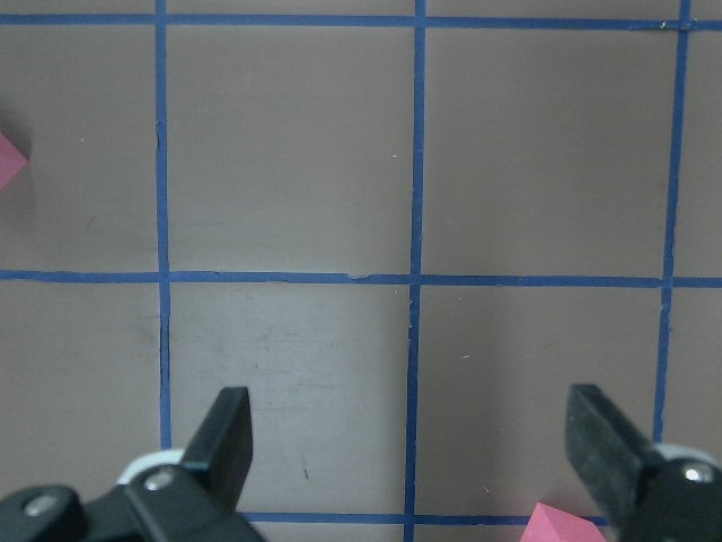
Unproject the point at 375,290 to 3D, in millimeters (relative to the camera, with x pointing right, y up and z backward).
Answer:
(5, -21, -503)

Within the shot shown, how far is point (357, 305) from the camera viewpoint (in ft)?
1.655

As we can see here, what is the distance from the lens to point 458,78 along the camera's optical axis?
1.598ft

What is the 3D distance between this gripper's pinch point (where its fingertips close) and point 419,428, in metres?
0.375

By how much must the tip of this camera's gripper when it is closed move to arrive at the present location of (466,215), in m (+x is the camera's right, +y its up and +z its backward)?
(0.079, 0.089, -0.338)

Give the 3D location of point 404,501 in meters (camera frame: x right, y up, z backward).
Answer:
(0.034, -0.229, -0.520)

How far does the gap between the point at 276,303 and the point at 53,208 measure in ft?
0.751

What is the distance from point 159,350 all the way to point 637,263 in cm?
46.4

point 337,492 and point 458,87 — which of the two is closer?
point 458,87

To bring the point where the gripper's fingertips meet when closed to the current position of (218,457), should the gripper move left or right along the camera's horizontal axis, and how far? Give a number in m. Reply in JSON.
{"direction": "left", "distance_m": 0.044}

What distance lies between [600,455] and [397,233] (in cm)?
38.5

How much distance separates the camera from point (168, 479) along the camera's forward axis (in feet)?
0.324

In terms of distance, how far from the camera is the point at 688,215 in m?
0.496

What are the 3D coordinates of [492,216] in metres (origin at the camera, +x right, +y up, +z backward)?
(0.115, 0.050, -0.497)

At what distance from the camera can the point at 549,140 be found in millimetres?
491

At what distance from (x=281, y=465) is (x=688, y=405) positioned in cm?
40.1

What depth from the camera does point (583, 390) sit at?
5.47 inches

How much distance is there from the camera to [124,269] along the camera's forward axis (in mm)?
502

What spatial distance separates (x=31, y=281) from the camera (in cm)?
50.3

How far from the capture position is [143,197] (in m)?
0.497

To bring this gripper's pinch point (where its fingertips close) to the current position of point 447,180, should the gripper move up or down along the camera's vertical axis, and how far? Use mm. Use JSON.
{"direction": "up", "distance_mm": 122}

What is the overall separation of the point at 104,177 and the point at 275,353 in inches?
9.11

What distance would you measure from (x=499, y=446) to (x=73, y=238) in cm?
45.5
